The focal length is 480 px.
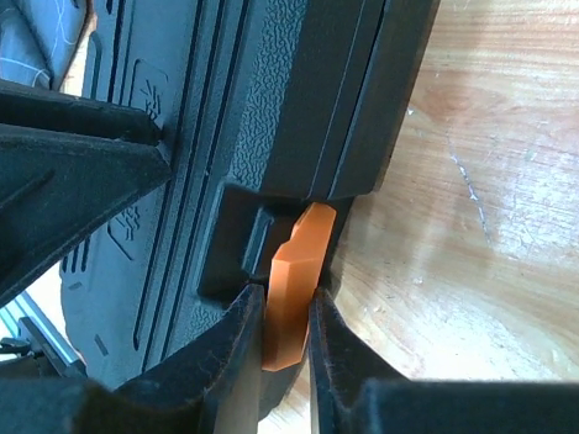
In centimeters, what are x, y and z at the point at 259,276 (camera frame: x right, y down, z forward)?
(-1.0, 2.0, 15.7)

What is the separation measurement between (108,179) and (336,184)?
73mm

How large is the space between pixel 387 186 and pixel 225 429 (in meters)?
0.133

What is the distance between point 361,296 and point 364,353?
0.107 m

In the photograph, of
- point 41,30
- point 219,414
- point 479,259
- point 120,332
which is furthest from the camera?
point 41,30

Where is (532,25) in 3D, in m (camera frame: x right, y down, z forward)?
(0.073, -0.058, 0.143)

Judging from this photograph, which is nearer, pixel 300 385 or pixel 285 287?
pixel 285 287

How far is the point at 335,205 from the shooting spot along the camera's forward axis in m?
0.179

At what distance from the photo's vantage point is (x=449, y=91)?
164 millimetres

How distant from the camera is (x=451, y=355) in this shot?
166 mm

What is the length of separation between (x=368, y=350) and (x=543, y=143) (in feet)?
0.302

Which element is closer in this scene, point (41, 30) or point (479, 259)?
point (479, 259)

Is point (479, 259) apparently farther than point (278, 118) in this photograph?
Yes

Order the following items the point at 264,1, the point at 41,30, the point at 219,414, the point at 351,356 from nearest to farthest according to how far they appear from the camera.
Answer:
the point at 219,414 < the point at 351,356 < the point at 264,1 < the point at 41,30

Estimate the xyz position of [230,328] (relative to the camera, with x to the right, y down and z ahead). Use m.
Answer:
(-0.013, 0.025, 0.106)

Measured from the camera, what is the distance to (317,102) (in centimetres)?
13.5

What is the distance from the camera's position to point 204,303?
0.159 meters

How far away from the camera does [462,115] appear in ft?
0.529

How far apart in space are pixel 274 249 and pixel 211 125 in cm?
4.4

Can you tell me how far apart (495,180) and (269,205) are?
0.240 feet

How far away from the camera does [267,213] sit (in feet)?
0.487

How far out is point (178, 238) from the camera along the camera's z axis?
0.171 metres

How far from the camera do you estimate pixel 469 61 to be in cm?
15.9
